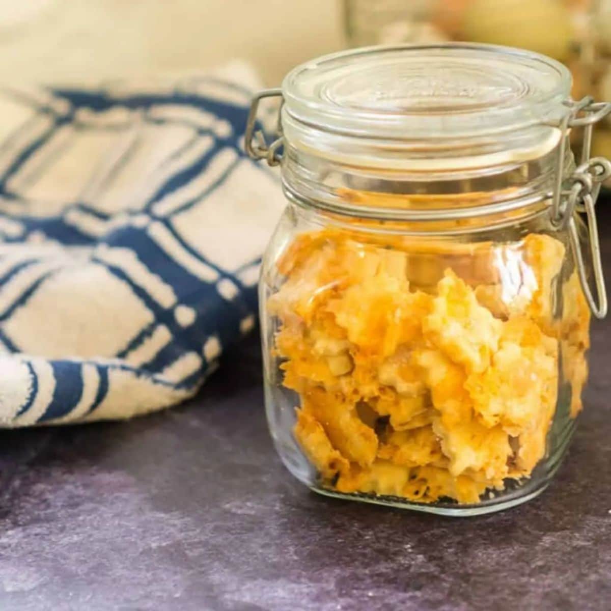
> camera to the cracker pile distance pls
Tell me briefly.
Its depth is about 441 mm.
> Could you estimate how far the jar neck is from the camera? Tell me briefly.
I'd estimate 447 mm.
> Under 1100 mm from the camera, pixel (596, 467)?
yes
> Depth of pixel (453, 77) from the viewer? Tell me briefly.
Around 481 mm.
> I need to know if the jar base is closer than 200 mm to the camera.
no
